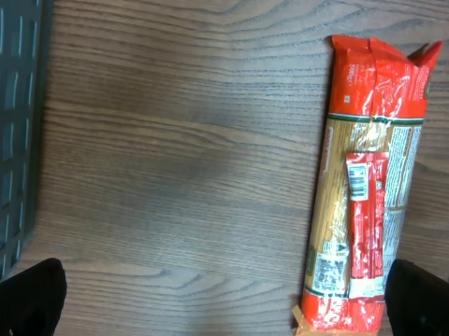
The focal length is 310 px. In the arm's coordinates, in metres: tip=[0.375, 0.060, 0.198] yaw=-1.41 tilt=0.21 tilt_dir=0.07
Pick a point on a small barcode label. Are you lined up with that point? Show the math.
Small barcode label: at (357, 168)
Where the gripper would land: (216, 152)
Offset right in the image ≈ 0.125 m
Offset up in the image ≈ -0.007 m
Image right, in the arm's axes = (cos(yaw), sin(yaw)) = (cos(-1.41), sin(-1.41)) = (0.160, -0.987)
Image up, in the arm's axes = (-sin(yaw), cos(yaw)) = (0.987, 0.160)
Move = offset right × image right + offset up × image up = 0.125 × (0.160, -0.987) + (-0.007) × (0.987, 0.160) = (0.013, -0.124) m
Target = tip + move = (0.375, 0.060) + (0.013, -0.124) = (0.388, -0.064) m
Length of the move = √(0.013² + (-0.124)²) = 0.125 m
Lined up (within 0.02 m)? 0.125 ≥ 0.02, so no
